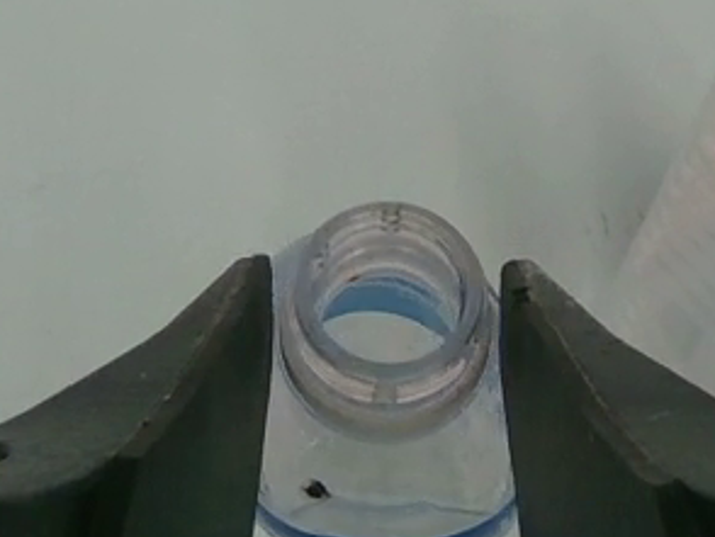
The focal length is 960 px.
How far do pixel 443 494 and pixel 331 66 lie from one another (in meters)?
0.26

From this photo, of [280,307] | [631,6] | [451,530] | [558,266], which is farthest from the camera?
[631,6]

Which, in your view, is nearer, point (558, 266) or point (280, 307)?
point (280, 307)

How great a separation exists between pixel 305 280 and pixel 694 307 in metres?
0.15

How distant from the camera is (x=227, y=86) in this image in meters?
0.39

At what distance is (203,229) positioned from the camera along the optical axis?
0.36 metres

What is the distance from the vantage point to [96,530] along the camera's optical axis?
0.07 meters

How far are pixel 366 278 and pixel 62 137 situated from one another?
0.868ft

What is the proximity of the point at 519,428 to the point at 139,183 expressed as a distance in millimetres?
270

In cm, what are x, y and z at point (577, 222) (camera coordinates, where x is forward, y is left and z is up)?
(35.7, -8.3, 1.8)

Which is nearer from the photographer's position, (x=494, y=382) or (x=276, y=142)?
(x=494, y=382)

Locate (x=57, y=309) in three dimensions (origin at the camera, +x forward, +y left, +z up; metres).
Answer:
(0.350, 0.108, -0.014)

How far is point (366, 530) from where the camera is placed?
0.17 metres

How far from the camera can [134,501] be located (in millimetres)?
74

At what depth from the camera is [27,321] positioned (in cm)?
34.8

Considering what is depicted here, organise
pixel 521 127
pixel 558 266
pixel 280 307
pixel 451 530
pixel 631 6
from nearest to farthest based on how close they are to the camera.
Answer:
pixel 280 307 → pixel 451 530 → pixel 558 266 → pixel 521 127 → pixel 631 6

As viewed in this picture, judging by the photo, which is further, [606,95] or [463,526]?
[606,95]

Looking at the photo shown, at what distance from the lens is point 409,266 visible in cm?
15.0

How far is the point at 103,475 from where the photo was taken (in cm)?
7.3

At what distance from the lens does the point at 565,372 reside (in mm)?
99

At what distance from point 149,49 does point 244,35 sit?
0.133ft

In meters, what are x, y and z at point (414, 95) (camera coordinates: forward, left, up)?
(0.385, -0.024, 0.071)

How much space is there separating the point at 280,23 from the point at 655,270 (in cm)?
20.3
